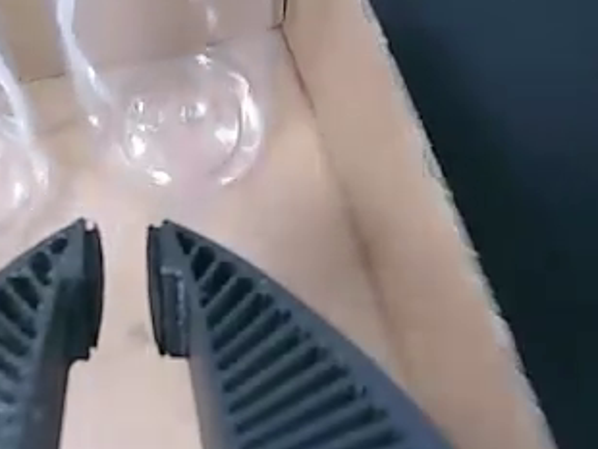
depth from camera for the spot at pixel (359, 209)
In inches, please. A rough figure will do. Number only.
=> 8
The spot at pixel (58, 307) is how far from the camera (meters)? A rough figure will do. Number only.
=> 0.11
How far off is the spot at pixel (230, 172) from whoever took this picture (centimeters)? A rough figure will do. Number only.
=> 21
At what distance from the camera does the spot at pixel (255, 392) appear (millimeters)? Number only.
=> 100
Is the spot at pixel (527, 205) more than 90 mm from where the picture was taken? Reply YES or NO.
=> YES
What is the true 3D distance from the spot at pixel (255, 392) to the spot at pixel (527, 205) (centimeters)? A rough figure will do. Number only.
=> 12
